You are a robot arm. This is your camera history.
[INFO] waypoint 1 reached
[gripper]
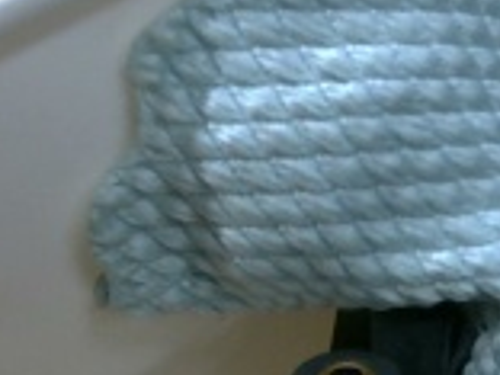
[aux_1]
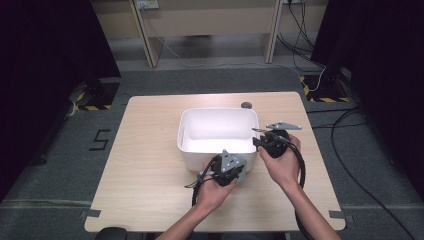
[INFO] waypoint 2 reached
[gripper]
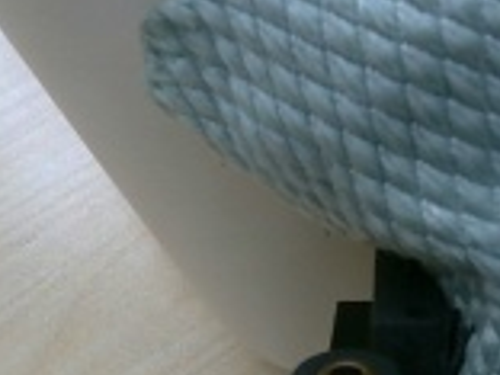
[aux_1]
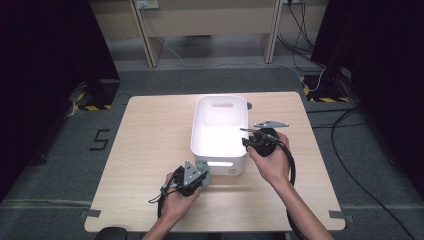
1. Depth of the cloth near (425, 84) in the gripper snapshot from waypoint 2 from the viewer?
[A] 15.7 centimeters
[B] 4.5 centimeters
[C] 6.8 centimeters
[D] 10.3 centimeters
[C]
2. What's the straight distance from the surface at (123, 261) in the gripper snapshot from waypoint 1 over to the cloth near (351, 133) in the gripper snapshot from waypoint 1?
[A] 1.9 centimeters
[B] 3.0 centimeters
[B]
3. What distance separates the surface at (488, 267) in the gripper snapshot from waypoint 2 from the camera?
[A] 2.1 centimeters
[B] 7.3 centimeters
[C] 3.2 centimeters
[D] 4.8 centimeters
[B]
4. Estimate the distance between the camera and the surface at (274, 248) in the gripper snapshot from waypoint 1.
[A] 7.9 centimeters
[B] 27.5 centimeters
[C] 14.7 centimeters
[A]
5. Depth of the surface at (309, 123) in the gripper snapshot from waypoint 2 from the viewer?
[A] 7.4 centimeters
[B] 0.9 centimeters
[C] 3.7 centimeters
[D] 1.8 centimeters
[A]
